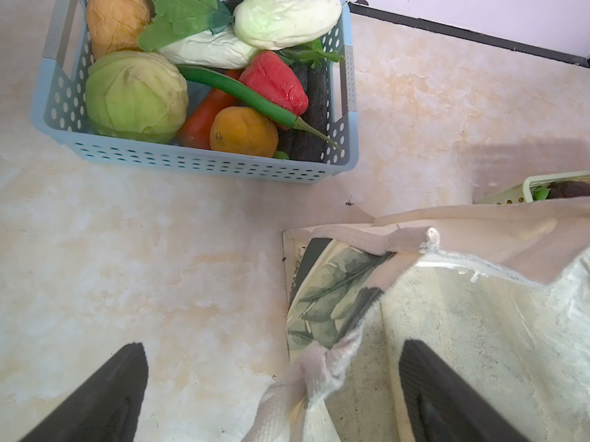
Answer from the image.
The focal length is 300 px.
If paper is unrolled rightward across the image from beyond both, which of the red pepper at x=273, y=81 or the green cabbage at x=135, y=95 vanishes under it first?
the green cabbage
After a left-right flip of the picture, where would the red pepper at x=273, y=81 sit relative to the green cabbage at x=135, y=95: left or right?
left
